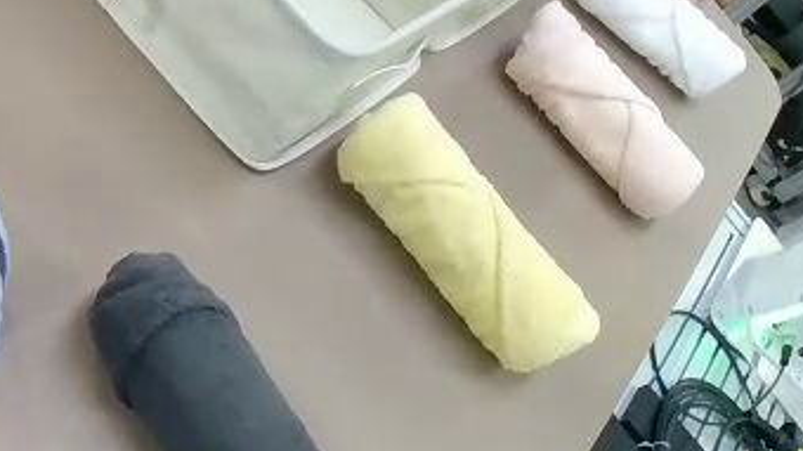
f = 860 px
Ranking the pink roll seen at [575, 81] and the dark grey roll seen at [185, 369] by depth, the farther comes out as the pink roll.
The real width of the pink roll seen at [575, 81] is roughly 0.079 metres.
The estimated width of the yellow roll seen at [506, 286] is 0.074 metres.
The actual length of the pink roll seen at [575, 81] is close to 0.212 metres.
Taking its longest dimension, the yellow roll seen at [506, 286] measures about 0.213 metres.
